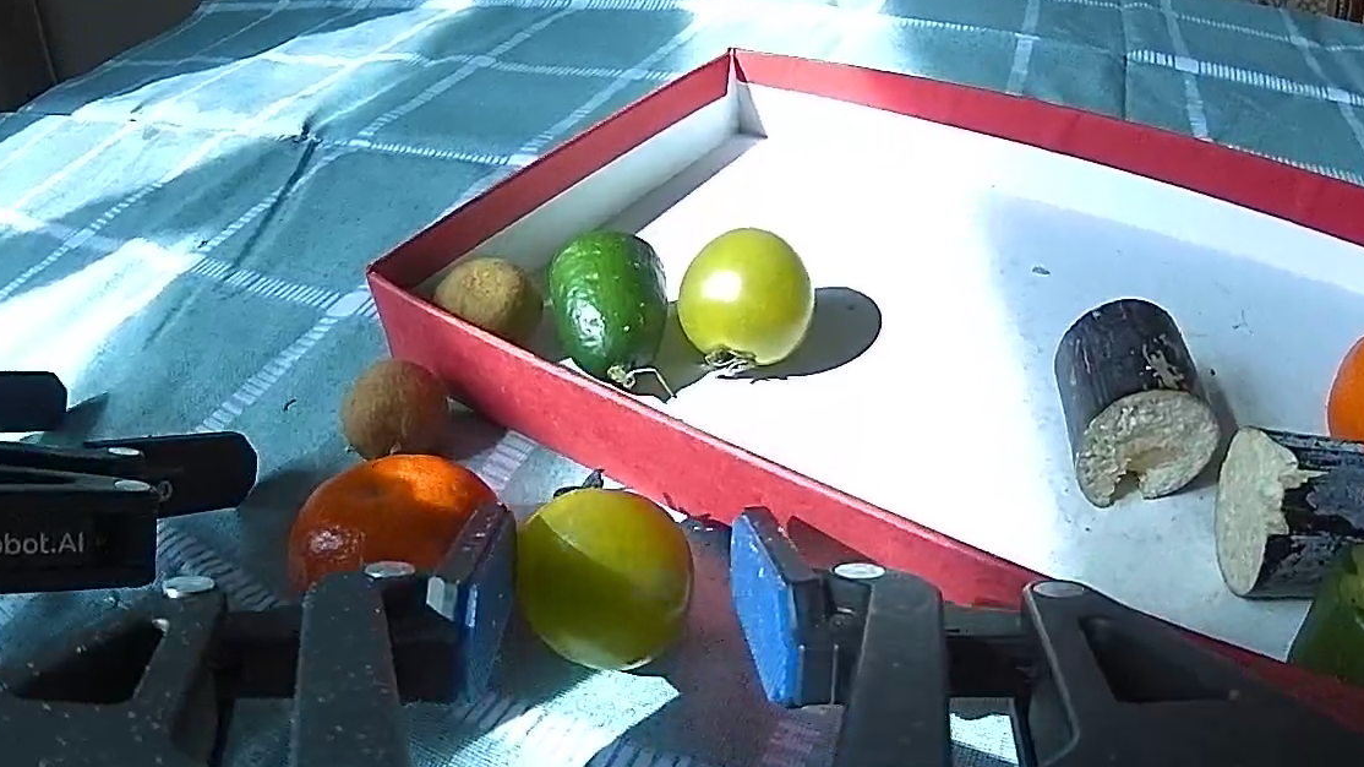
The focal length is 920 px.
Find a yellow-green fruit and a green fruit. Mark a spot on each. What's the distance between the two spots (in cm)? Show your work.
Yellow-green fruit: at (601, 562), depth ~ 15.8 cm
Green fruit: at (607, 281), depth ~ 23.1 cm
Gap in the image plane ~ 5.2 cm
Depth gap = 23.1 - 15.8 = 7.3 cm
Straight-line distance = sqrt(gap in the image plane**2 + depth gap**2) = sqrt(5.2**2 + 7.3**2) = 9.0 cm
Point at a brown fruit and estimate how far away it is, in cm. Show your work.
Position in the image: (397, 402)
Opposite edges: (340, 413), (448, 402)
Apparent size = sqrt((448 - 340)**2 + (413 - 402)**2) = 109 px
Actual size ~ 2.7 cm
Depth = focal length * actual size / apparent size = 920 * 2.7 / 109 = 22.8 cm
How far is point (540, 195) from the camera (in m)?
0.283
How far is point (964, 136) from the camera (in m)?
0.302
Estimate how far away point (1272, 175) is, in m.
0.237
